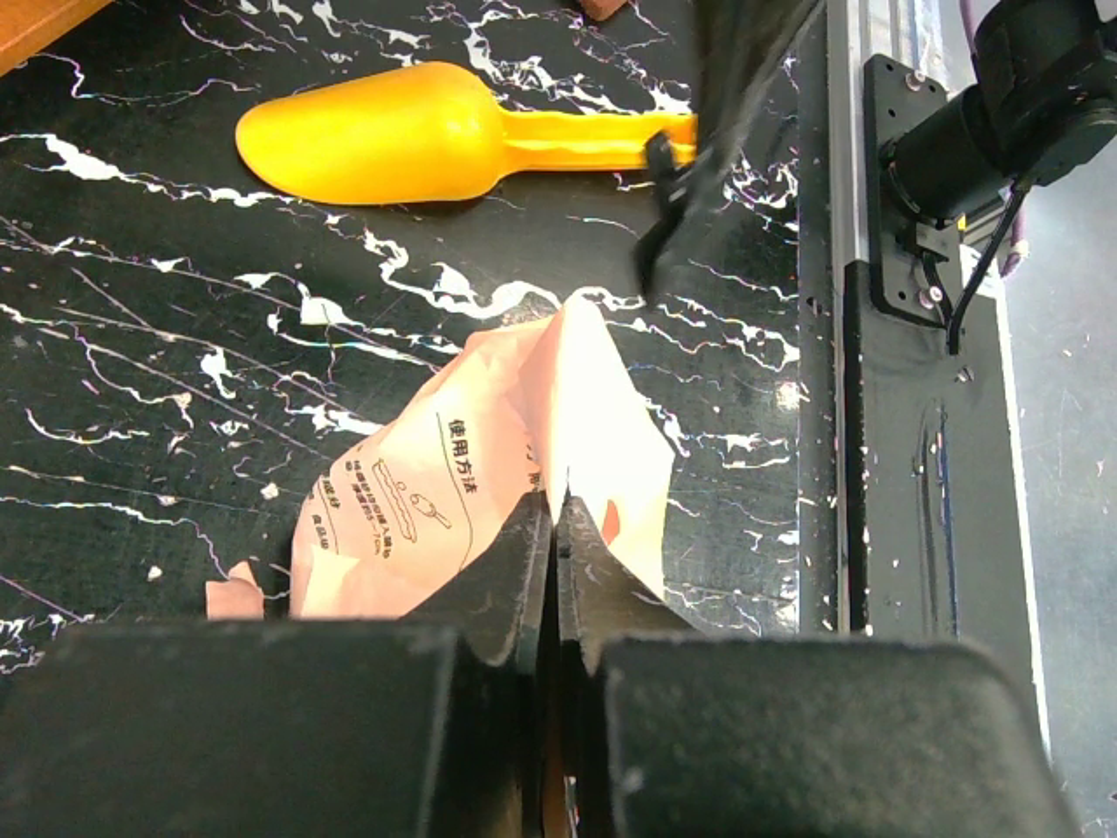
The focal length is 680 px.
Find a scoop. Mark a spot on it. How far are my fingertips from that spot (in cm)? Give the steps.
Where the fingertips would meet: at (552, 513), depth ≈ 14.9 cm
Scoop: at (421, 131), depth ≈ 29.5 cm
Ahead = object depth - fingertip depth = 29.5 - 14.9 = 14.6 cm
Right of the fingertips ≈ -5.9 cm
Down from the fingertips ≈ -14.7 cm
Total distance = √(ahead² + right² + down²) = √(14.6² + (-5.9)² + (-14.7)²) = 21.5 cm
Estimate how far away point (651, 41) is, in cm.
41.0
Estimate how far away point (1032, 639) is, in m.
0.393
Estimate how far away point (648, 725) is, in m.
0.031
